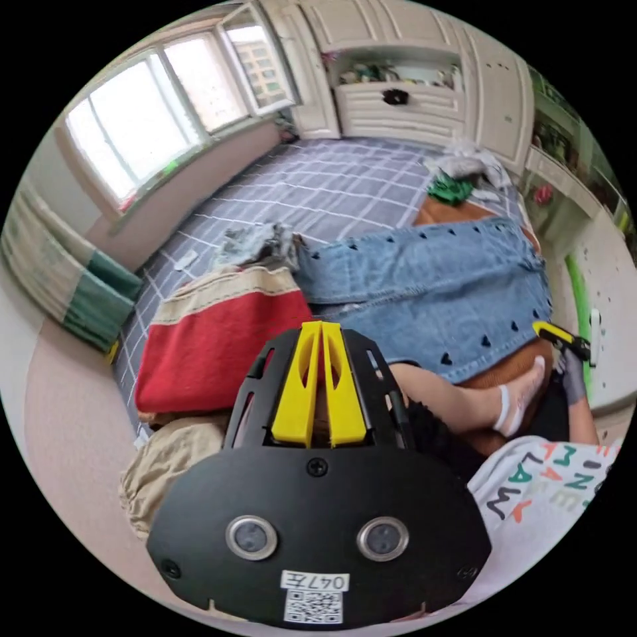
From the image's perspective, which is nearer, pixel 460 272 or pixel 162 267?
pixel 460 272

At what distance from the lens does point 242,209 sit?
5.614ft

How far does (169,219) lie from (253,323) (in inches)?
105.26

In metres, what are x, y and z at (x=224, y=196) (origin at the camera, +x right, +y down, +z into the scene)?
(-1.330, -1.746, 2.028)

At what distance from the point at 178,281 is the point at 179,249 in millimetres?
626

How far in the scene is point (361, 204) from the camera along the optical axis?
4.392 feet

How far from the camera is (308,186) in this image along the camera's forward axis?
5.397 feet

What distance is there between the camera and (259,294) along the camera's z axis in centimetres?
49.7

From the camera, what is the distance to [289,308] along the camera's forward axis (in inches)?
20.02

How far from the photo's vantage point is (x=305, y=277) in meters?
1.000

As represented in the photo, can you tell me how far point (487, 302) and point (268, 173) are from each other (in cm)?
285.0

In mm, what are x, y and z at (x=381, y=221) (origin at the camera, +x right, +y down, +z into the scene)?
(439, -742, 1204)

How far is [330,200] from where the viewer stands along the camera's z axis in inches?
57.25

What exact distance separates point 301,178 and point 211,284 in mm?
1985

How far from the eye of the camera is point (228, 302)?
1.577 feet

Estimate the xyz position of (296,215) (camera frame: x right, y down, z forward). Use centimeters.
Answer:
(-20.3, -90.9, 142.7)

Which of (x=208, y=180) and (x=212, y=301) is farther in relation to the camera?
(x=208, y=180)

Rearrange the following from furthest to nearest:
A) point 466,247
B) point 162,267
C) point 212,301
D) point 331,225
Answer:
point 162,267
point 331,225
point 466,247
point 212,301

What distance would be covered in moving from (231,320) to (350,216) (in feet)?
4.098

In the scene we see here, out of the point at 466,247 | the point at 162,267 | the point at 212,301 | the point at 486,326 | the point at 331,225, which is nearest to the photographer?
the point at 212,301

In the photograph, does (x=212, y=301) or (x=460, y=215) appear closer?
(x=212, y=301)

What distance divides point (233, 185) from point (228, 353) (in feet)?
9.635

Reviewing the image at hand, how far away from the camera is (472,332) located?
2.454 feet
